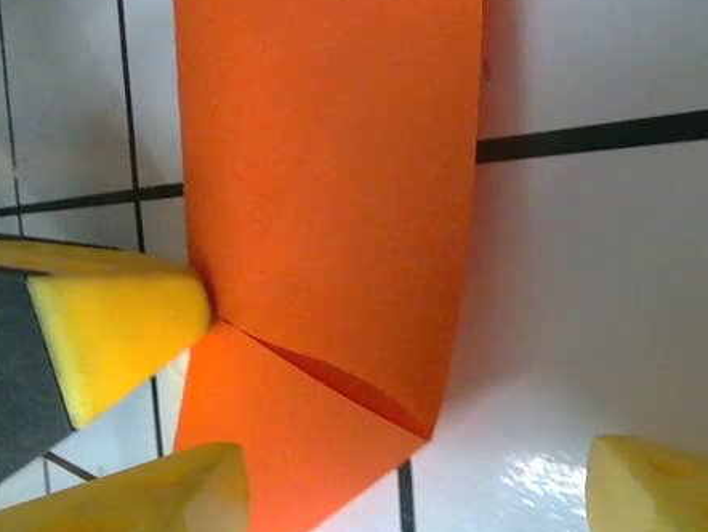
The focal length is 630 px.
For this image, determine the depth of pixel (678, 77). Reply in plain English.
The estimated depth of pixel (678, 77) from the camera is 3.2 in.
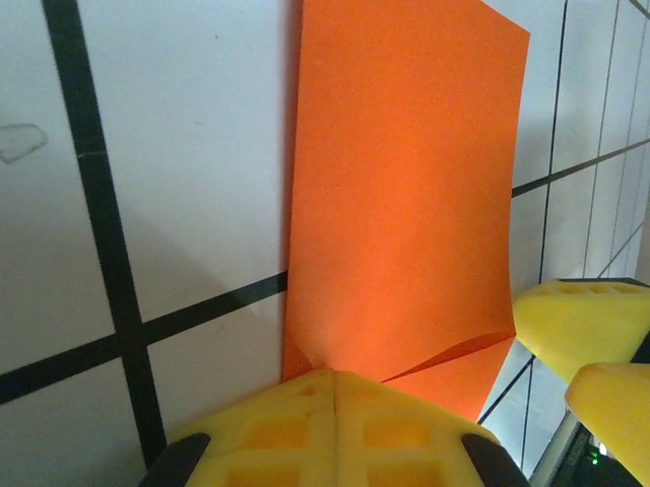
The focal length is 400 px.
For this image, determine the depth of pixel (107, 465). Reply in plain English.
The estimated depth of pixel (107, 465) from the camera is 2.4 in.
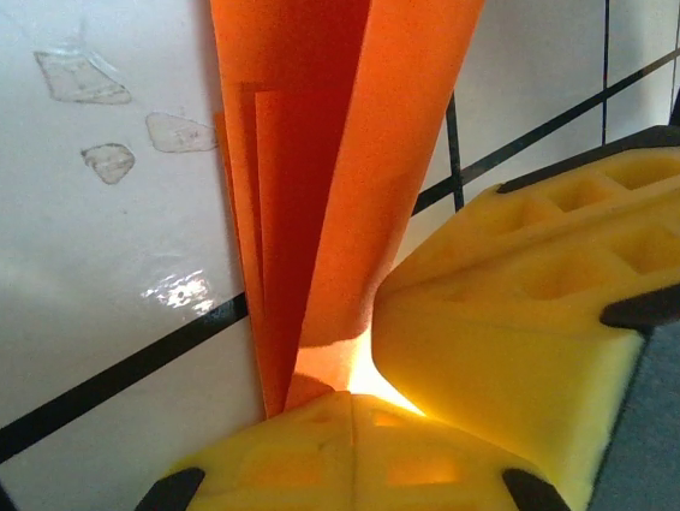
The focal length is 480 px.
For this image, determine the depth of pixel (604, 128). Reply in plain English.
The estimated depth of pixel (604, 128) from the camera is 7.0 in.
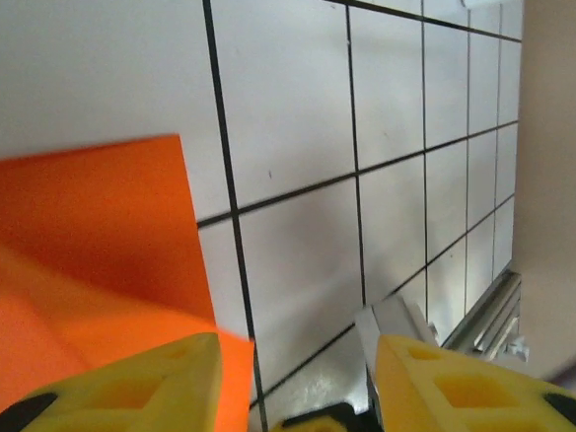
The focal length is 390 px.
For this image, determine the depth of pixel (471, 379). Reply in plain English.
The estimated depth of pixel (471, 379) from the camera is 2.8 in.
